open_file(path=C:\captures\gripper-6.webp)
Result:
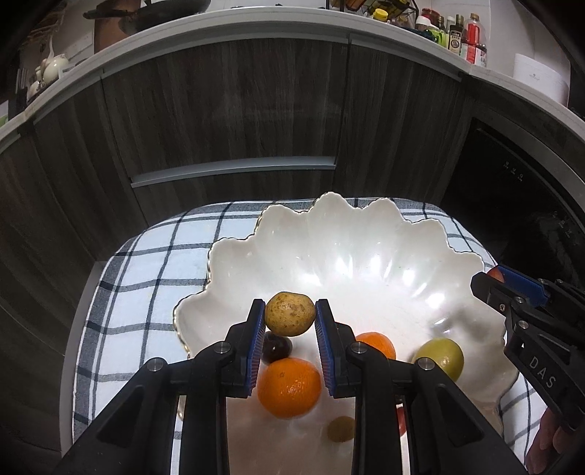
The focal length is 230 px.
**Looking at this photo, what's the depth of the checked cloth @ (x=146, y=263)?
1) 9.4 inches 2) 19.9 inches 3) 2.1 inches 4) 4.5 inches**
1

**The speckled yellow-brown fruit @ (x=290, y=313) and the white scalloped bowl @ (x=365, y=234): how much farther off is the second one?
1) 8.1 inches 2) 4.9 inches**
2

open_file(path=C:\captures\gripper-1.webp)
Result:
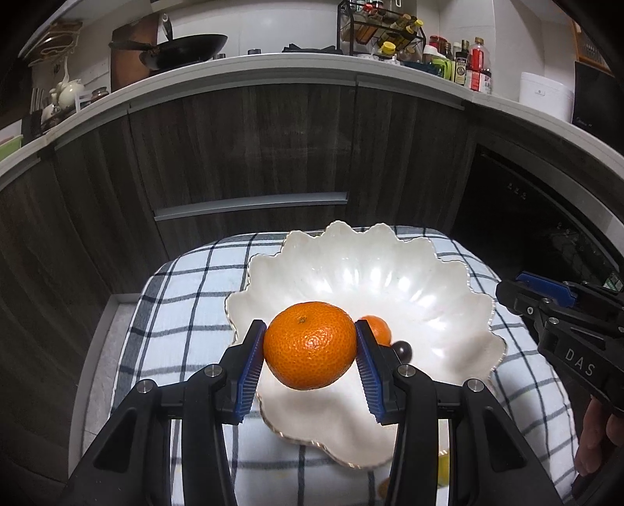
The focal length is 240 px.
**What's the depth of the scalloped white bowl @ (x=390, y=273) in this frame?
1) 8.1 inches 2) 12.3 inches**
2

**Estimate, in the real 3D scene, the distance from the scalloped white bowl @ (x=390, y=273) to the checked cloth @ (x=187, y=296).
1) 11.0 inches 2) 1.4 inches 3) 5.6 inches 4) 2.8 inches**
1

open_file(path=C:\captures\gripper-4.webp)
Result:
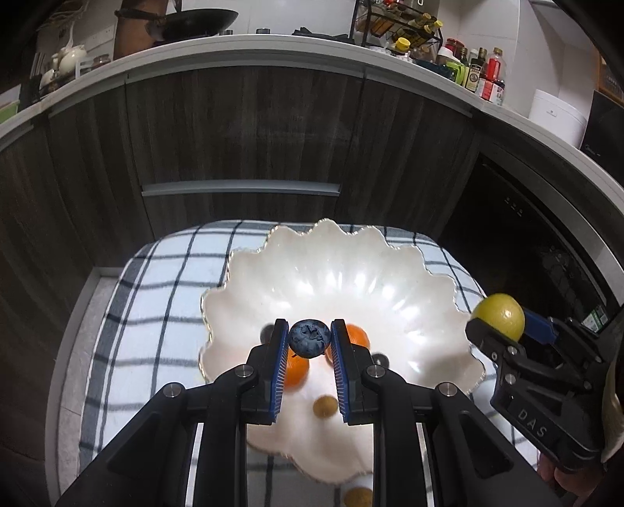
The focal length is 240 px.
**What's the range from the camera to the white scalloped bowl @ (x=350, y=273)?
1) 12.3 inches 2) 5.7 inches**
1

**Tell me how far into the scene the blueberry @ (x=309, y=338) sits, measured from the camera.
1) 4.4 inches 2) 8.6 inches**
1

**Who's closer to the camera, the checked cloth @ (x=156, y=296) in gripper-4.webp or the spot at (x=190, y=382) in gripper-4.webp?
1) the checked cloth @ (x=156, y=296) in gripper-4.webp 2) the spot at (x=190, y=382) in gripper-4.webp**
2

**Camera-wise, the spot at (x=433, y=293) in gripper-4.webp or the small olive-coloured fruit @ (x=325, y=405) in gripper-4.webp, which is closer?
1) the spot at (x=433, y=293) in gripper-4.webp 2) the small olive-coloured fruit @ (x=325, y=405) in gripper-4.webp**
2

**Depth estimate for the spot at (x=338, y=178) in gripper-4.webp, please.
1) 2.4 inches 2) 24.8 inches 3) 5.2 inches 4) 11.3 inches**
2

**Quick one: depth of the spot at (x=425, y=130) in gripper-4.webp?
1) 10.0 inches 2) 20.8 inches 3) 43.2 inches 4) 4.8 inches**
2

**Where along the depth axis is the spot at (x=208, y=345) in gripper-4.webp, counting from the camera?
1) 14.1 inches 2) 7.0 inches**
2

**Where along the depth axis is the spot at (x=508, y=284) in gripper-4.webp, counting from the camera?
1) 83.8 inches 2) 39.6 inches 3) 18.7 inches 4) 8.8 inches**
3

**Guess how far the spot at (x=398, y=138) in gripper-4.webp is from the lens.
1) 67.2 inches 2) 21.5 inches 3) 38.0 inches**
2

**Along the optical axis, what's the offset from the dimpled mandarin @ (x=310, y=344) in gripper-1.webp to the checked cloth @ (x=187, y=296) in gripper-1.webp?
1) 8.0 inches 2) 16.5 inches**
1

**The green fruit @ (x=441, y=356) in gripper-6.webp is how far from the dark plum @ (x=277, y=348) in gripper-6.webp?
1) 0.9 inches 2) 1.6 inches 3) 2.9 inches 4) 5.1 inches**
4

